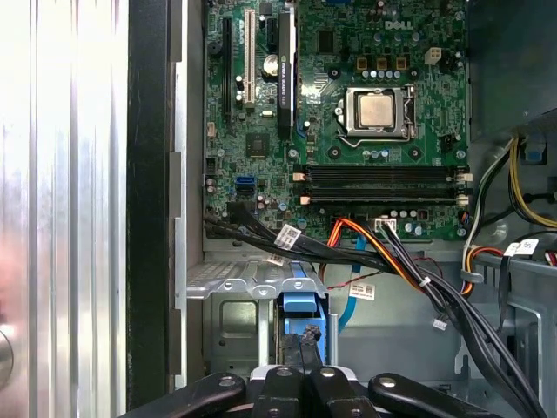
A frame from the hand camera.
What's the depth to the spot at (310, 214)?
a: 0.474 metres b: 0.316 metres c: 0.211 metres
b
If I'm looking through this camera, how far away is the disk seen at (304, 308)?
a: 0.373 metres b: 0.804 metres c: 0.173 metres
c
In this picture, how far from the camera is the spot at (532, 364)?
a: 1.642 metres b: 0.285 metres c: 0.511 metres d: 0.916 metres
b
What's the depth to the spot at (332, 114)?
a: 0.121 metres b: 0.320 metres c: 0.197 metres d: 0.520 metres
b
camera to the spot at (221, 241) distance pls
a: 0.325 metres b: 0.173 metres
a
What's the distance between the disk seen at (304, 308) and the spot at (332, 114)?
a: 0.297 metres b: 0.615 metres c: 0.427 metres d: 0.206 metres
d
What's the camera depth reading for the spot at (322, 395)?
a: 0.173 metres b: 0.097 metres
b
